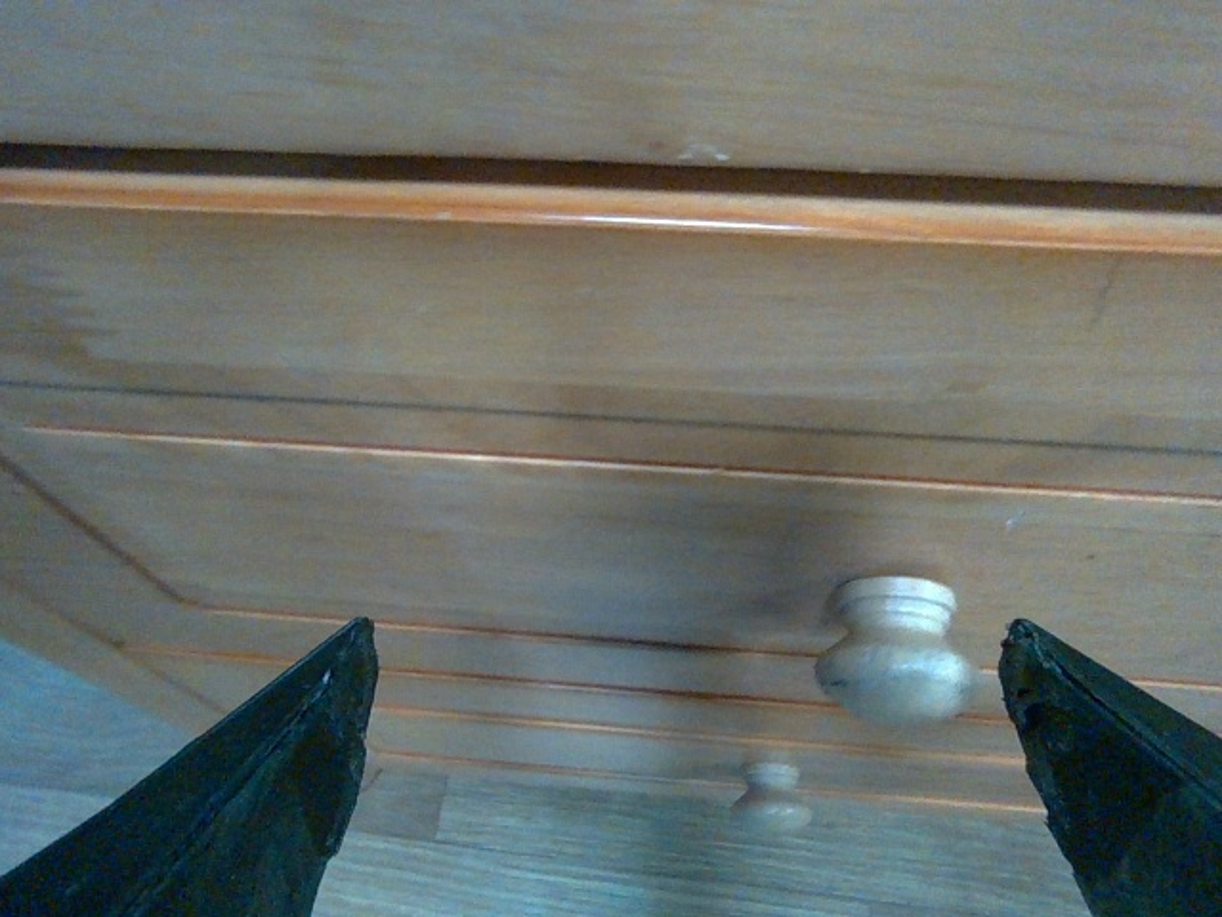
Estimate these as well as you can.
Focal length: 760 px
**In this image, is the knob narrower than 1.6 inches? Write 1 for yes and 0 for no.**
1

